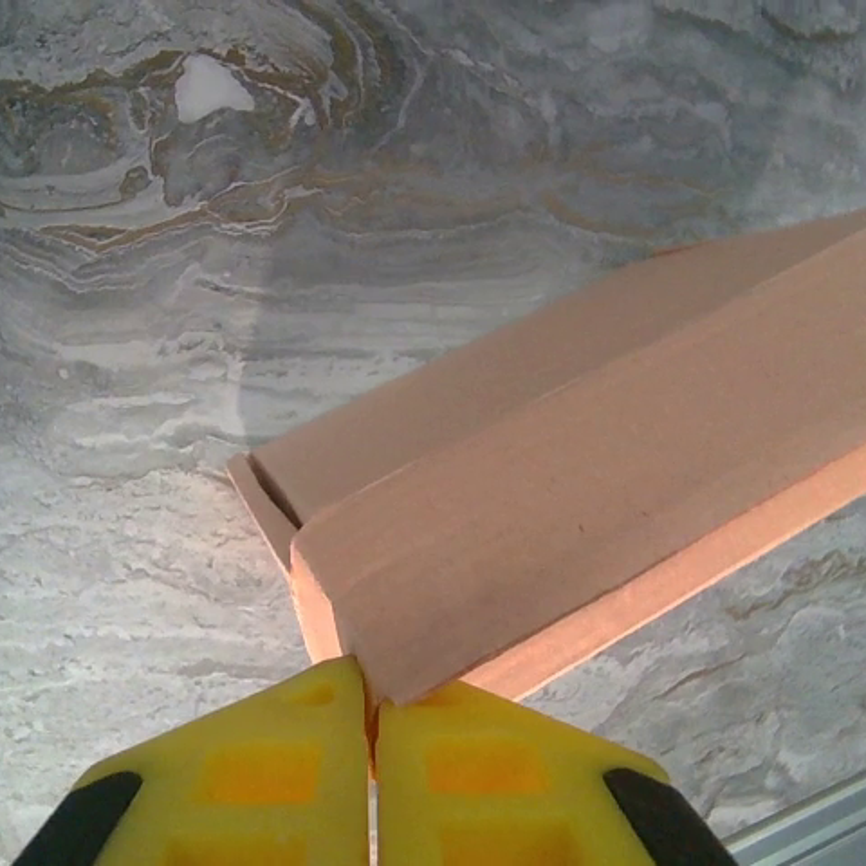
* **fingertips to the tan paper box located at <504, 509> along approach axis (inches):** 0.6
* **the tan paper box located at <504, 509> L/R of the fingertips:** right
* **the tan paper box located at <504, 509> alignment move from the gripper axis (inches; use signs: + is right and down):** [0.7, -0.8]
